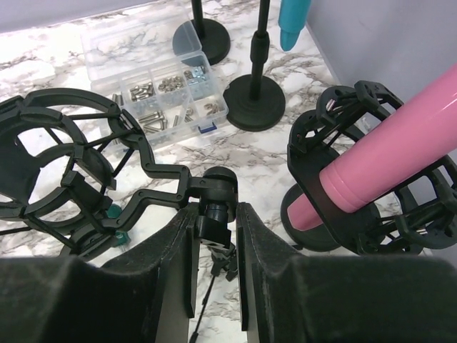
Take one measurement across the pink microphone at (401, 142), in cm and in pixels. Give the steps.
True span ≈ 3.1 cm
Endpoints: (384, 120), (422, 168)
Span in pixels = sqrt((422 - 384)^2 + (168 - 120)^2) = 61 px
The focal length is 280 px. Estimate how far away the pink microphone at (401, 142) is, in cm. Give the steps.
Depth = focal length * true span / span in pixels = 280 * 3.1 / 61 = 14.2 cm
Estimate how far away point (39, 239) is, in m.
0.41
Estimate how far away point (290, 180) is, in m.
0.44
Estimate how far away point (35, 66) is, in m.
0.52
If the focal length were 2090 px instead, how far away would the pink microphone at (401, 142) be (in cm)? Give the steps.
Depth = focal length * true span / span in pixels = 2090 * 3.1 / 61 = 106.2 cm
